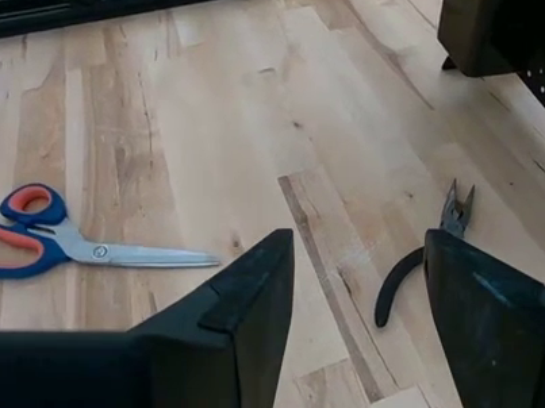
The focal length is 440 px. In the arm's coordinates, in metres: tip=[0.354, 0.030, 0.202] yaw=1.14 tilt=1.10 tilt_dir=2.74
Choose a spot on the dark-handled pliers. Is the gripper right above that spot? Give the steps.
Dark-handled pliers: at (456, 211)
Spot straight below the gripper: below the image
Gap right in the image ≈ 0.093 m
Gap up in the image ≈ 0.161 m
Image right, in the arm's axes = (cos(yaw), sin(yaw)) = (cos(1.14), sin(1.14)) = (0.418, 0.909)
Image up, in the arm's axes = (-sin(yaw), cos(yaw)) = (-0.909, 0.418)
Move = gap right × image right + gap up × image up = 0.093 × (0.418, 0.909) + 0.161 × (-0.909, 0.418) = (-0.107, 0.152) m
New position = tip + move = (0.354, 0.030) + (-0.107, 0.152) = (0.247, 0.182) m
Distance to move = √((-0.107)² + 0.152²) = 0.186 m
Lined up (within 0.02 m)? 0.186 ≥ 0.02, so no
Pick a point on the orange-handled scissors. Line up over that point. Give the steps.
Orange-handled scissors: at (41, 233)
Spot straight below the gripper: below the image
Gap right in the image ≈ -0.239 m
Gap up in the image ≈ 0.132 m
Image right, in the arm's axes = (cos(yaw), sin(yaw)) = (cos(1.14), sin(1.14)) = (0.418, 0.909)
Image up, in the arm's axes = (-sin(yaw), cos(yaw)) = (-0.909, 0.418)
Move = gap right × image right + gap up × image up = -0.239 × (0.418, 0.909) + 0.132 × (-0.909, 0.418) = (-0.220, -0.162) m
New position = tip + move = (0.354, 0.030) + (-0.220, -0.162) = (0.134, -0.132) m
Distance to move = √((-0.220)² + (-0.162)²) = 0.273 m
Lined up before the move (within 0.02 m)? 0.273 ≥ 0.02, so no
